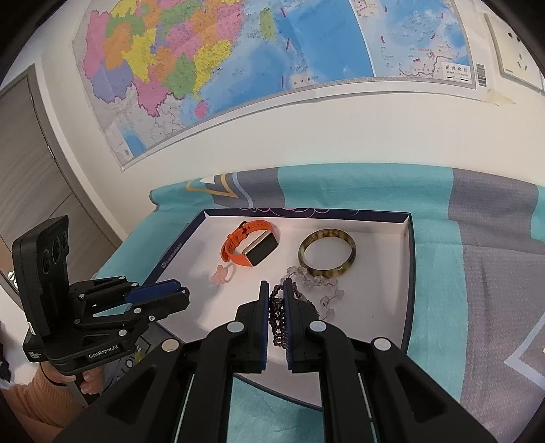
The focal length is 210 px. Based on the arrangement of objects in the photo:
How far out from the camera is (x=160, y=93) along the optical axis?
29.5 cm

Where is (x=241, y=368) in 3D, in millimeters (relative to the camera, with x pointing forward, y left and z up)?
(66, 12, -50)

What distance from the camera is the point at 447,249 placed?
0.159 metres

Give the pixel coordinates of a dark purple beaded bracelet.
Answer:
(276, 317)

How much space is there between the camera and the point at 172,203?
493 millimetres

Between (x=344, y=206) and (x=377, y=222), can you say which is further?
(x=344, y=206)

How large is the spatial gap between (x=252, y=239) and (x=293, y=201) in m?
0.098

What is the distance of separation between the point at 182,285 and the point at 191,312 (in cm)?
5.1

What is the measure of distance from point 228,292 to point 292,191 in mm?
177

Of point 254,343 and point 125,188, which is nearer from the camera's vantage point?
point 254,343

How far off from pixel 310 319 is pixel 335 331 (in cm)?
1.4

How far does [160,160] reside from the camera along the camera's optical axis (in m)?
0.446

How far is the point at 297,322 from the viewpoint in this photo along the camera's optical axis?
0.082 metres

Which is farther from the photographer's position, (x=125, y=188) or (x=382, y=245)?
(x=125, y=188)

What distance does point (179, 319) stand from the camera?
21.6 cm

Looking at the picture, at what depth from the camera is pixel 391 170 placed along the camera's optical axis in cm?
22.6

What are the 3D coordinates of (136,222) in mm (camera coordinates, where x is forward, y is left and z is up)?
(875, 683, 64)

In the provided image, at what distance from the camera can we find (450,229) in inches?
6.67
